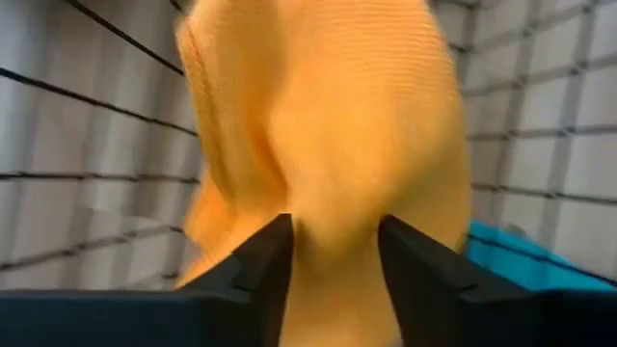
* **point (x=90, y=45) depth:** 18.0 centimetres
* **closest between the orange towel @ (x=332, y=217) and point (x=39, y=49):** the orange towel @ (x=332, y=217)
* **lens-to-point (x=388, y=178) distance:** 10.8 centimetres
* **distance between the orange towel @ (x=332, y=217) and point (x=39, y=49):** 19.9 centimetres
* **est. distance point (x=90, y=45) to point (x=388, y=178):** 18.8 centimetres
